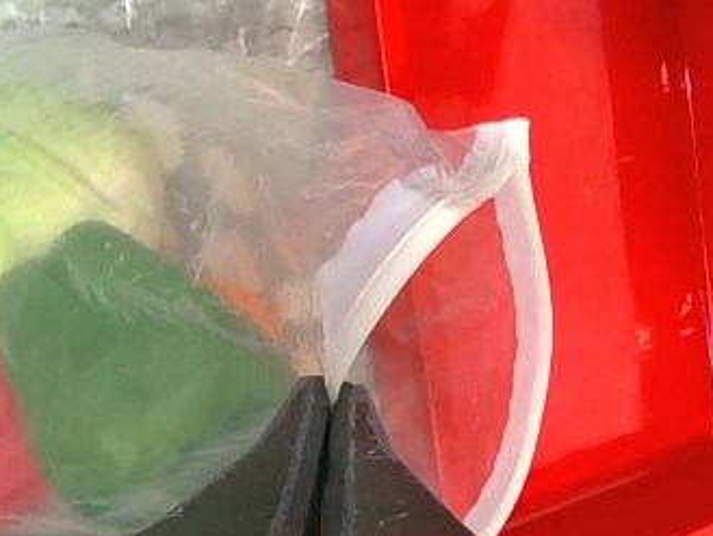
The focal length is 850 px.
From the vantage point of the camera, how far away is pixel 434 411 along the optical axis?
0.356 m

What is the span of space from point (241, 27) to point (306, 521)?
0.350 meters

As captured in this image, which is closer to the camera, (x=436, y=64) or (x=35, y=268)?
(x=35, y=268)

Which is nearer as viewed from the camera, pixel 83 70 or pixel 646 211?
pixel 83 70

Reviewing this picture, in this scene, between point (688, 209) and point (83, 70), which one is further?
point (688, 209)

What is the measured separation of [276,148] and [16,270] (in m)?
0.114

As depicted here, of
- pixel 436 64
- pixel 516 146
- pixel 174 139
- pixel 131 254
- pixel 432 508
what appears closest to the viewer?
pixel 432 508

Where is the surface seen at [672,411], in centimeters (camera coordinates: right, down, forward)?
(20.3, 9.2, 53.6)

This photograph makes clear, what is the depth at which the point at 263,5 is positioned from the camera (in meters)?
0.410

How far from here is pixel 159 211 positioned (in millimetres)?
302

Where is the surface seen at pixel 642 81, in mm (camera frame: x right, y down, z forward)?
(177, -115, 525)

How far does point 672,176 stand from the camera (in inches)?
21.18

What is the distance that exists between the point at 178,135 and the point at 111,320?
3.99 inches

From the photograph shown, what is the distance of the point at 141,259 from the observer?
27.0 cm

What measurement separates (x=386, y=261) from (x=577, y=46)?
1.269 ft

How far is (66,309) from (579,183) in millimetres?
327

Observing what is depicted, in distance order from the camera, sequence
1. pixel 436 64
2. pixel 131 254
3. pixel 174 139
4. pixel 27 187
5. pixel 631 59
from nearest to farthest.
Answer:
pixel 131 254 → pixel 27 187 → pixel 174 139 → pixel 436 64 → pixel 631 59

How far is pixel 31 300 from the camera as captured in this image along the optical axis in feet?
0.906

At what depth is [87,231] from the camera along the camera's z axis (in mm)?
283

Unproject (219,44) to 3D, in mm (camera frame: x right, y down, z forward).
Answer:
(-63, -103, 399)

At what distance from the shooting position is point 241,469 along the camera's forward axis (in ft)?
0.329

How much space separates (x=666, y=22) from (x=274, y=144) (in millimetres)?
312

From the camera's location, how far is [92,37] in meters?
0.371
